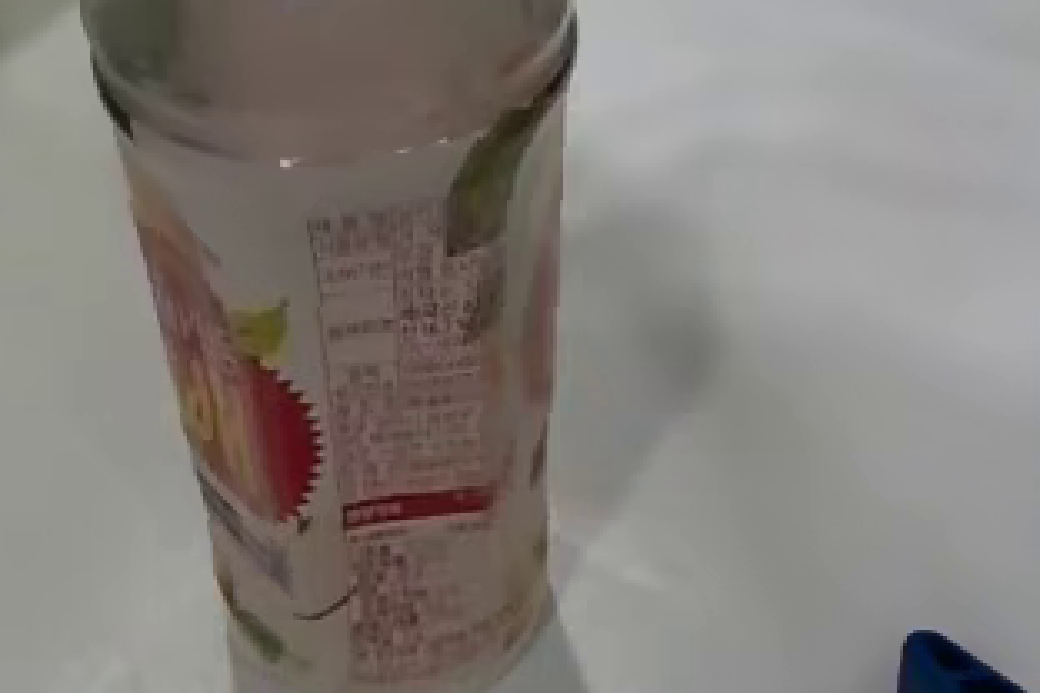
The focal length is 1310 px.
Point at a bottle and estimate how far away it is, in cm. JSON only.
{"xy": [328, 44], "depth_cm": 15.7}
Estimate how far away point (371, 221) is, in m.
0.172
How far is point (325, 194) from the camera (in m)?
0.167
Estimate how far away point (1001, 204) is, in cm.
36.8
